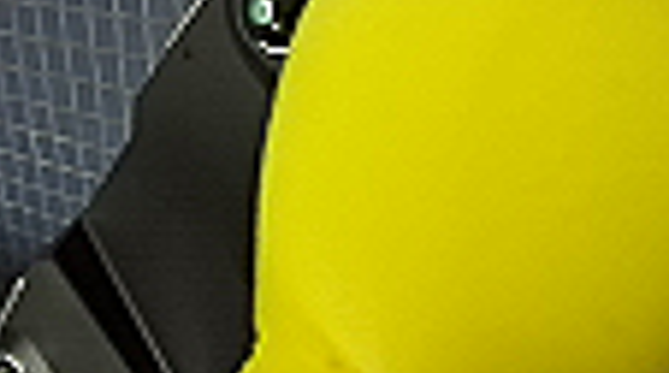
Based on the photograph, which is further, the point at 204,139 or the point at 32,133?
the point at 32,133

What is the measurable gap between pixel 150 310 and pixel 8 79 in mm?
585

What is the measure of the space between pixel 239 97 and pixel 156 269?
0.748 feet

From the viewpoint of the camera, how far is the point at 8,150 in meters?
0.95

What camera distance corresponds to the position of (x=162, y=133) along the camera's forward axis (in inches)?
15.98

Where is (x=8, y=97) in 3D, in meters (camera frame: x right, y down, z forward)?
(-0.543, -0.149, 0.895)

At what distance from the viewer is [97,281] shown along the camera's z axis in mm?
536

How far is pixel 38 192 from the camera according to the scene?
951 millimetres

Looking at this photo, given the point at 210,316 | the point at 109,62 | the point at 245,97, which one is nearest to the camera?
the point at 245,97

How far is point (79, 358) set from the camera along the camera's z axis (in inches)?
21.50

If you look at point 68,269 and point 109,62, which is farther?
point 109,62

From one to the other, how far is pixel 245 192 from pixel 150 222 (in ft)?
0.53

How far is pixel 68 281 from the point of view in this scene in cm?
52.2

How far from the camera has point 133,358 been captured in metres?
0.51

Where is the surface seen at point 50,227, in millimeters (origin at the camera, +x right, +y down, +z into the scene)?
(-516, 76, 971)

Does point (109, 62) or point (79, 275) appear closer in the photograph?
point (79, 275)

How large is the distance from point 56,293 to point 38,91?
0.46 meters

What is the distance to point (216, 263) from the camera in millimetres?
451

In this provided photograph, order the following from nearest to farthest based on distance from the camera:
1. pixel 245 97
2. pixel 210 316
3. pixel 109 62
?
pixel 245 97
pixel 210 316
pixel 109 62

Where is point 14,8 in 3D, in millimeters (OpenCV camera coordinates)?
(-486, -272, 816)

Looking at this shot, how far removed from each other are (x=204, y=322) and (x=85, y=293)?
13.7 cm

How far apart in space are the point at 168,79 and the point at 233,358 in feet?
0.81

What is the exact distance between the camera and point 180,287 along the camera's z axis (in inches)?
19.14
